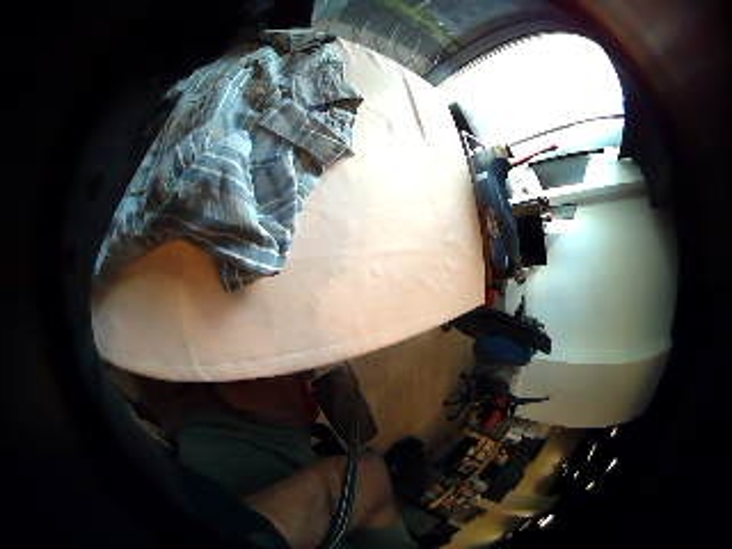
Order pixel x=383, y=275 and pixel x=424, y=165 by distance to the camera: which is closest?
pixel x=383, y=275
How far does pixel x=454, y=296 lie from the point of view of this shot (millimetres)? Roughly is fine. Digits only.
311
Compared with pixel x=383, y=248, is pixel x=264, y=168 closer to the camera?
Yes.
Looking at this photo, what's the depth of pixel x=460, y=204 (millimetres)? Roughly is fine. Digits only.
357
Please tell me the depth of pixel x=403, y=250 as seen from the camera. In millimetres, please. Roughly is fine. Digits only.
257
